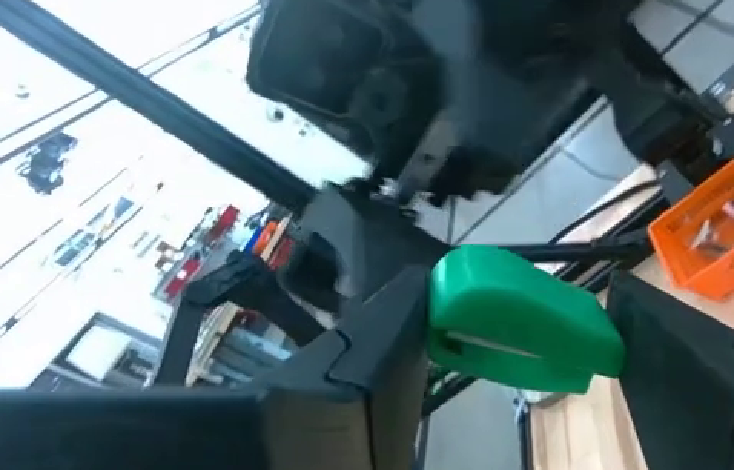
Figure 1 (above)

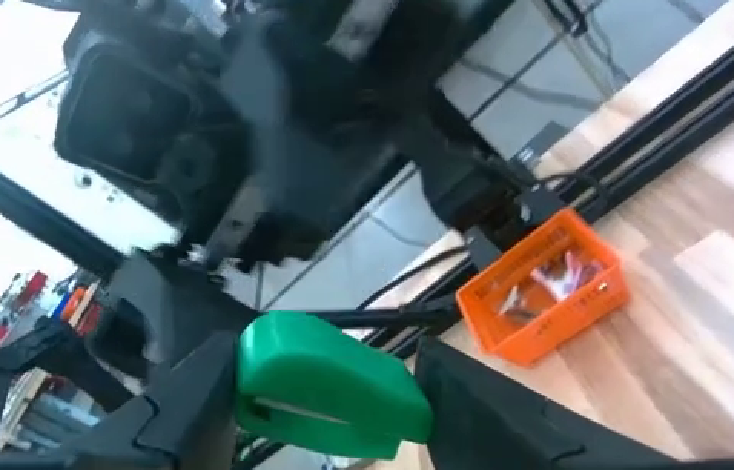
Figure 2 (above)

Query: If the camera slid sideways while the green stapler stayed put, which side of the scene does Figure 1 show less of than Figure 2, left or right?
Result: right
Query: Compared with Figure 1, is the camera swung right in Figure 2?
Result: yes
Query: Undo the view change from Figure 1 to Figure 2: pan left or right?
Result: left
